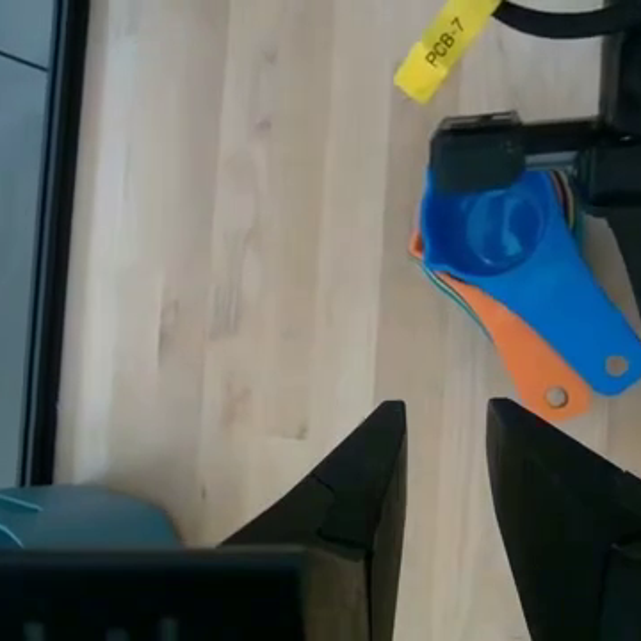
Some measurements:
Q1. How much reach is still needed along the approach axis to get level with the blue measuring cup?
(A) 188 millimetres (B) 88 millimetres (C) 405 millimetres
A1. A

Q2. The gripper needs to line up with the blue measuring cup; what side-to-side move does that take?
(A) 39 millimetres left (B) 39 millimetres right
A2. B

